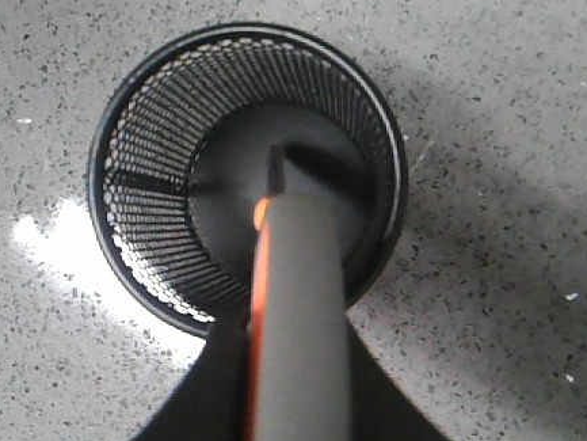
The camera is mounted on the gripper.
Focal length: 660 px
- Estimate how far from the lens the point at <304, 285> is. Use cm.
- 8.7 centimetres
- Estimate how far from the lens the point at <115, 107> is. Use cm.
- 18.7 centimetres
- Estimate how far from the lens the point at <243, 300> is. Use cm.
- 24.2 centimetres
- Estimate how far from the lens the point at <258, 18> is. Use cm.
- 27.9 centimetres
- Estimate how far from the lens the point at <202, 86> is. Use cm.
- 21.8 centimetres
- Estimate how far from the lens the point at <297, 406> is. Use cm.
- 7.4 centimetres
